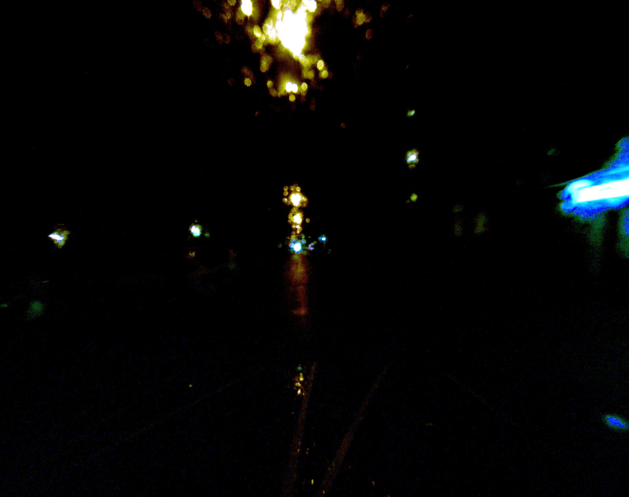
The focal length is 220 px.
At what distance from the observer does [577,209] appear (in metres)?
6.22

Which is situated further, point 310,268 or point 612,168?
point 310,268

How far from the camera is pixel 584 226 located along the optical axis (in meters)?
6.12

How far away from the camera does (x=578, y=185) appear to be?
5.56 meters

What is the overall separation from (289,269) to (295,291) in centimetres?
788

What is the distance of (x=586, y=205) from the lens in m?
5.68

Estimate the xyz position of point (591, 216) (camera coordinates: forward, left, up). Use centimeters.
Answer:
(598, -748, 93)

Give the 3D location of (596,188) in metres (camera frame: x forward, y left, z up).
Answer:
(5.80, -7.37, 1.64)

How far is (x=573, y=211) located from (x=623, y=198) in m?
1.37

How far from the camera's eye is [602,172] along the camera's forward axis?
191 inches

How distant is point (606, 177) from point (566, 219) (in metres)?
1.95

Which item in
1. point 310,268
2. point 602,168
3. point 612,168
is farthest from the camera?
point 310,268

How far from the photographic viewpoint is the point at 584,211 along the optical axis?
610 centimetres

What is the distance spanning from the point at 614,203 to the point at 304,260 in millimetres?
22010

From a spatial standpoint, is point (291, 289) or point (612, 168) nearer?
point (612, 168)

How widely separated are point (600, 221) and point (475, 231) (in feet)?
14.5

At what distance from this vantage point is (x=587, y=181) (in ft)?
17.2

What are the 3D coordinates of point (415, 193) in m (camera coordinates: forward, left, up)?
(15.27, -6.90, 3.99)

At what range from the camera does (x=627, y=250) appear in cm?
643

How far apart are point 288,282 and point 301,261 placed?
1295 cm

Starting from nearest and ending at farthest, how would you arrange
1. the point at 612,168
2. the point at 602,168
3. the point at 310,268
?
1. the point at 612,168
2. the point at 602,168
3. the point at 310,268

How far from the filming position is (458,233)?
38.4 feet
